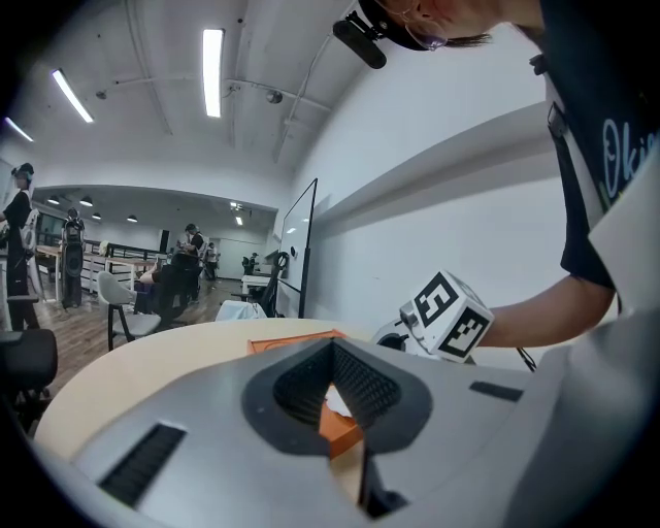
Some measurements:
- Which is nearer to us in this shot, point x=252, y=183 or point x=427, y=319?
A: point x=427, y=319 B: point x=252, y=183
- A
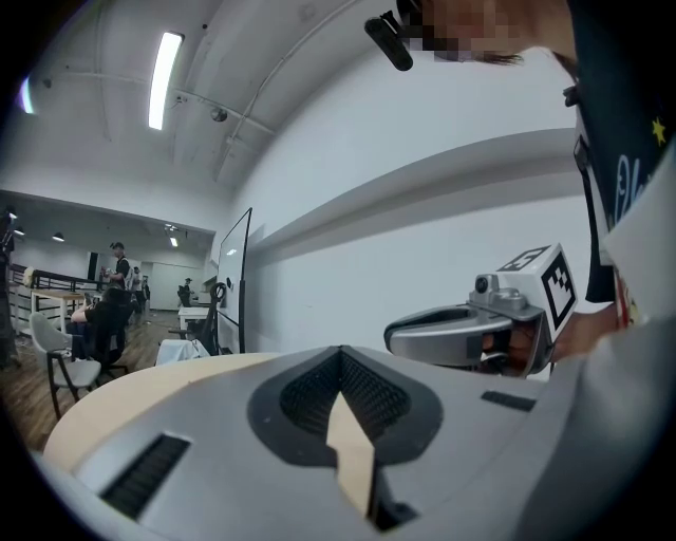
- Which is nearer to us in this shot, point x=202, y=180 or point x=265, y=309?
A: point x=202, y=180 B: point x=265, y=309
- B
